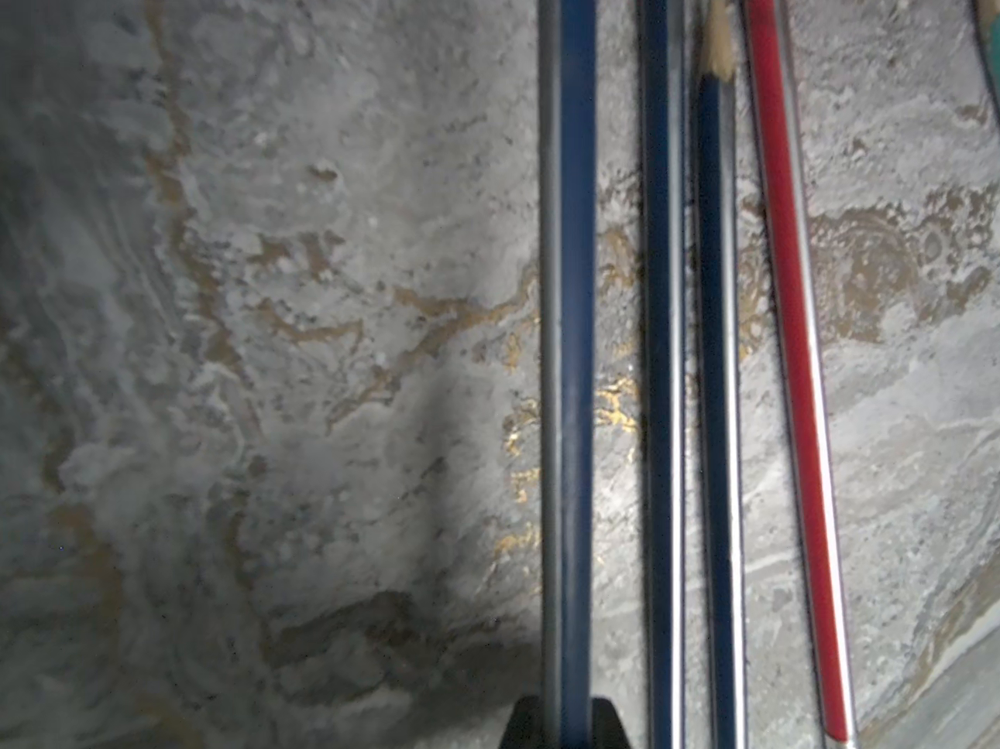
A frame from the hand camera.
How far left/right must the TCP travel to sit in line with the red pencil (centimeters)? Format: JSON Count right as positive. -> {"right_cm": 3.6}
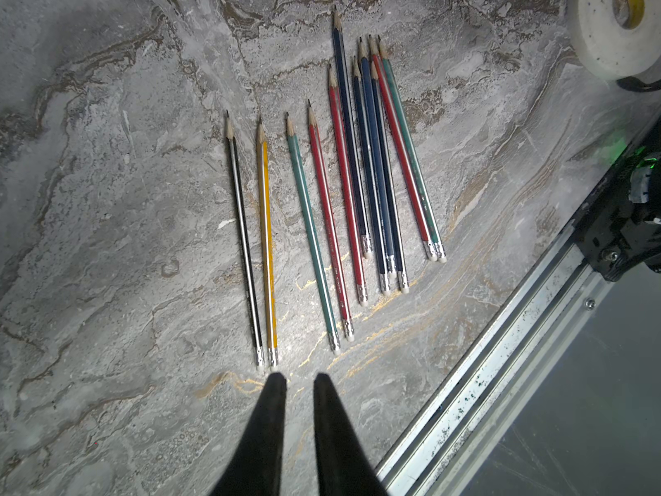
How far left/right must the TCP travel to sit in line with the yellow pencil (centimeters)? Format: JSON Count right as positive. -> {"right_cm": -2.9}
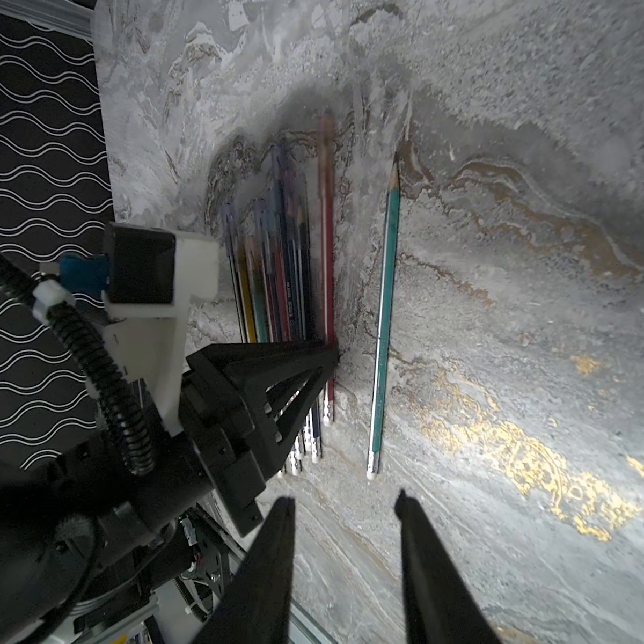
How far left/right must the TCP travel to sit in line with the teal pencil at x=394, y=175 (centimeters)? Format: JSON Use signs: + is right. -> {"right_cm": 2.2}
